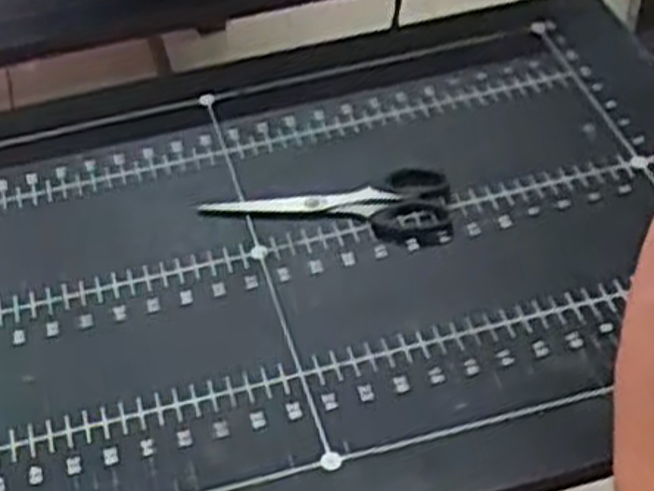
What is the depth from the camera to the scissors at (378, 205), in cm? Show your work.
Opposite edges: (197, 207), (448, 207)
Physical span across the line of sight ≈ 15.5 cm
Span in pixels = 448 - 197 = 251 px
Focal length ≈ 1070 px
Distance from the camera = focal length · physical span / span in pixels = 1070 · 15.5 / 251 = 66.1 cm
